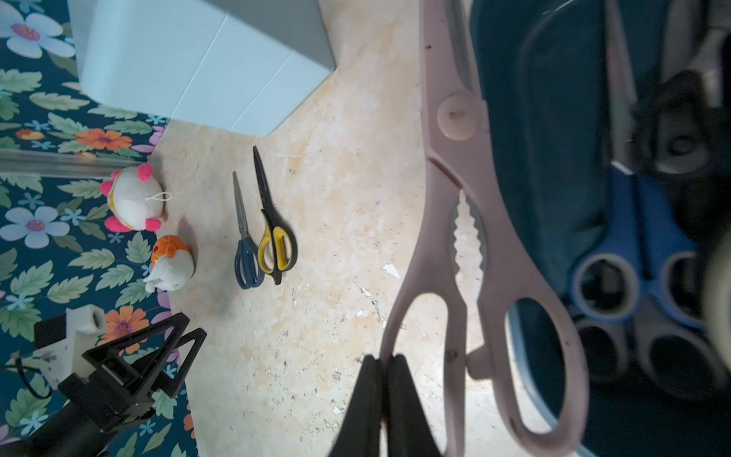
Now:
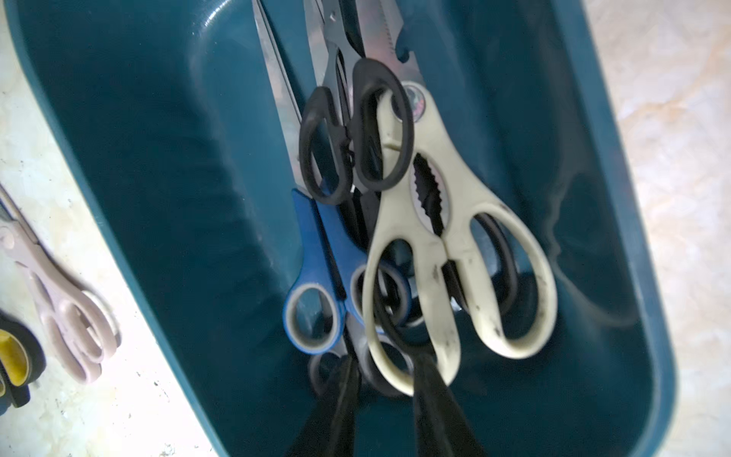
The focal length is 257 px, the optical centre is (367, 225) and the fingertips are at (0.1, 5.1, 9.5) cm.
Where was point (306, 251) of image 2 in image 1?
[614, 223]
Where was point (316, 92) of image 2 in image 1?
[681, 76]
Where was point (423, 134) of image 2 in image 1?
out of view
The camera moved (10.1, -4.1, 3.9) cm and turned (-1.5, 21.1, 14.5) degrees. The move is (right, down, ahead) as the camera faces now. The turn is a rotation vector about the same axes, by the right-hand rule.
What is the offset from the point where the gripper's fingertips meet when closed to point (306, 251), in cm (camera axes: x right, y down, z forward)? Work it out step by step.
Same point in image 1: (614, 223)
Lens distortion: small
Without the rotation = (614, 223) rotated by (1.5, -21.1, -14.5) degrees = (469, 179)
Disparity in x = 469 - 306 = 163 px
Pixels from centre = 469 - 367 = 102 px
Depth = (focal length * move right - pixels from centre * move ahead) / disparity = (257 * 10.1 - 102 * 3.9) / 163 = (2595.7 - 397.8) / 163 = 2197.9 / 163 = 13.5 cm
Right of the camera = (x - centre x) * depth / focal length = (306 - 367) * 13.5 / 257 = -3.2 cm
Down from the camera = (y - centre y) * depth / focal length = (251 - 225) * 13.5 / 257 = 1.4 cm
From the fingertips = (right, down, depth) - fingertips = (-3.2, 1.4, 13.5) - (0.1, 5.1, 9.5) = (-3.3, -3.7, 4.0) cm
If I closed now, would that point be between the fingertips? no
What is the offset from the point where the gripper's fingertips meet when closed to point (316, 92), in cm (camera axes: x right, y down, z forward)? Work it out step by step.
Same point in image 1: (681, 76)
Lens distortion: small
Without the rotation = (681, 76) rotated by (1.5, -21.1, -14.5) degrees = (484, 61)
Disparity in x = 484 - 316 = 168 px
Pixels from centre = 484 - 367 = 117 px
Depth = (focal length * move right - pixels from centre * move ahead) / disparity = (257 * 10.1 - 117 * 3.9) / 168 = (2595.7 - 456.3) / 168 = 2139.4 / 168 = 12.7 cm
Right of the camera ≈ -2.6 cm
Down from the camera ≈ -6.2 cm
From the fingertips = (right, down, depth) - fingertips = (-2.6, -6.2, 12.7) - (0.1, 5.1, 9.5) = (-2.7, -11.3, 3.2) cm
If I closed now, would that point be between the fingertips? no
